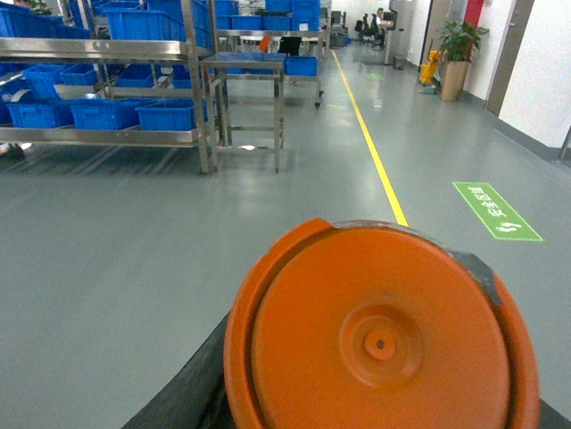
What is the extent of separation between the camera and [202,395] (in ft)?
0.222

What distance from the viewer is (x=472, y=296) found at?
69 mm

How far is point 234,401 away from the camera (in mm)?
67

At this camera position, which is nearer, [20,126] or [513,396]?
[513,396]

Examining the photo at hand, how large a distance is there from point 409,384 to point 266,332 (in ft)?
0.096

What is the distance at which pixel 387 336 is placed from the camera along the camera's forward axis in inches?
2.78

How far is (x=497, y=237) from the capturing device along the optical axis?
2.017 meters

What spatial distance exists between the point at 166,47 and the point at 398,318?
2.423m

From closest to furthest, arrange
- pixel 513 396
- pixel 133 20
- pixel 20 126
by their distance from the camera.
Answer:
pixel 513 396
pixel 133 20
pixel 20 126

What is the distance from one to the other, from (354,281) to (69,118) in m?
3.061

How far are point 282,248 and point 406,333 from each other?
0.097 ft

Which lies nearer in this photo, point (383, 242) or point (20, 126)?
point (383, 242)

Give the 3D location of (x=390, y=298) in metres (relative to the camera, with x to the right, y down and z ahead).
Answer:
(0.019, 0.015, 0.071)

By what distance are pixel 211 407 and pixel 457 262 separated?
0.055 m

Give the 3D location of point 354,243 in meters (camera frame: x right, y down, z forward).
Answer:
(0.012, 0.004, 0.071)

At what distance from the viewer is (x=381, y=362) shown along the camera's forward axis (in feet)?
0.231

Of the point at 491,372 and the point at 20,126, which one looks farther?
the point at 20,126

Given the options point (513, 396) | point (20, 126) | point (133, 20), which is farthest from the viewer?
point (20, 126)

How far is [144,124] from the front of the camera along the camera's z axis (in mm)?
2399

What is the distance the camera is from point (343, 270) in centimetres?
7.1

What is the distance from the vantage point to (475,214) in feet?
7.370

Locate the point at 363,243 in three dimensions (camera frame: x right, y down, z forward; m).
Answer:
(0.014, 0.004, 0.071)
